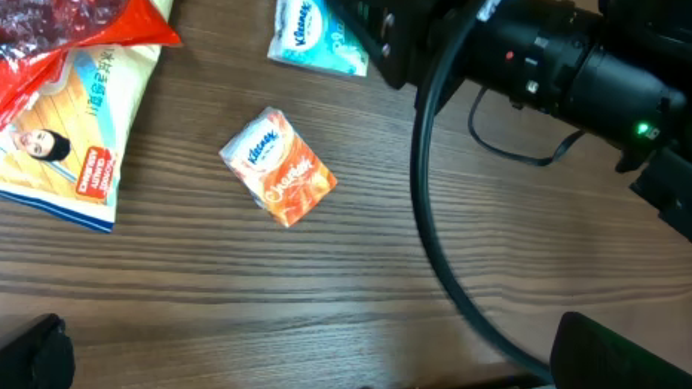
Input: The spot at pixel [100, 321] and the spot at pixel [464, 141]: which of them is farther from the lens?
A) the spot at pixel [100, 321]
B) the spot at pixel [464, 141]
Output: B
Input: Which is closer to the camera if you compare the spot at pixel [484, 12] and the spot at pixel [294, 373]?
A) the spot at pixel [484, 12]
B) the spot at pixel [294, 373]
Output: A
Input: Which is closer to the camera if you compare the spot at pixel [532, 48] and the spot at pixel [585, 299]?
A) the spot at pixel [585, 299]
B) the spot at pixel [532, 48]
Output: B
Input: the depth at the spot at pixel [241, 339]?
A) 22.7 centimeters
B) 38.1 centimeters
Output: B
